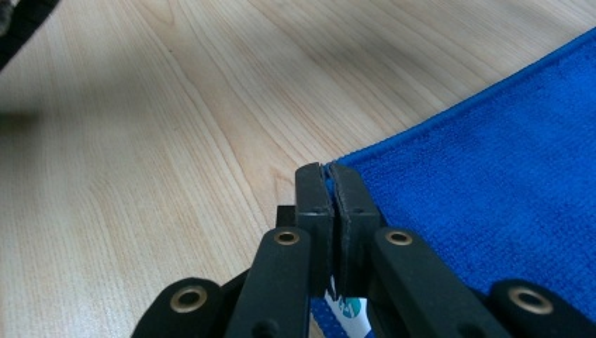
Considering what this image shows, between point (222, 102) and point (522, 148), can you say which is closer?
point (522, 148)

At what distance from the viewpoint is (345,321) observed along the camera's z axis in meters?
0.087

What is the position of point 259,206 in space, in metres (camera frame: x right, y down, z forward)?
(-0.017, 0.016, 0.134)

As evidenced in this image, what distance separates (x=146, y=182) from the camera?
14.4cm

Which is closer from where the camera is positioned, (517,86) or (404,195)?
(404,195)

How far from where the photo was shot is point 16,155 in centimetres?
15.7

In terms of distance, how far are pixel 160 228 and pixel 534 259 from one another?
0.142 metres

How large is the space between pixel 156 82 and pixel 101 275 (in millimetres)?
109

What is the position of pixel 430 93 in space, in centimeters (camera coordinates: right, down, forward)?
(7.0, -3.9, 16.0)

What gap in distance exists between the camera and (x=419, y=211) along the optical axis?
108 mm

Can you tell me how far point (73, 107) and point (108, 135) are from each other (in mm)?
35

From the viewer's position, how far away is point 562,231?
11.7 cm

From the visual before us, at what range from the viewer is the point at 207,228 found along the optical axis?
13.0 cm

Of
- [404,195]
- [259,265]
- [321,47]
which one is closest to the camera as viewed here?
[259,265]

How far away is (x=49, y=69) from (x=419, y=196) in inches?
8.99

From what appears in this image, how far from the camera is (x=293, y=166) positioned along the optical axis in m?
0.143

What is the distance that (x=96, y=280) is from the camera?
12.2 cm
